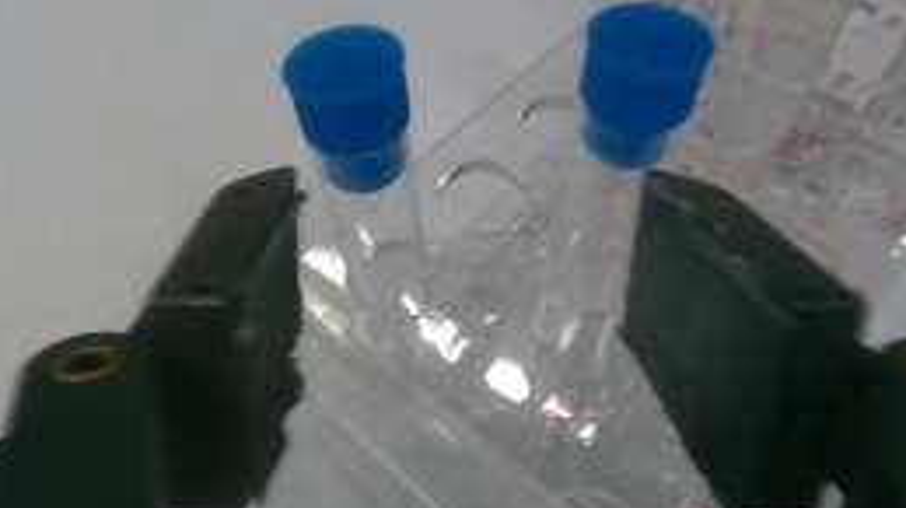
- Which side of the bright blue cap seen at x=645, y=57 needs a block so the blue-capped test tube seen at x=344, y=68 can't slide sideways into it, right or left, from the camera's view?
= left
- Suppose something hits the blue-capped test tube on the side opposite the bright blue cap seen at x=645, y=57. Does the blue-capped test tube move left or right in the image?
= right
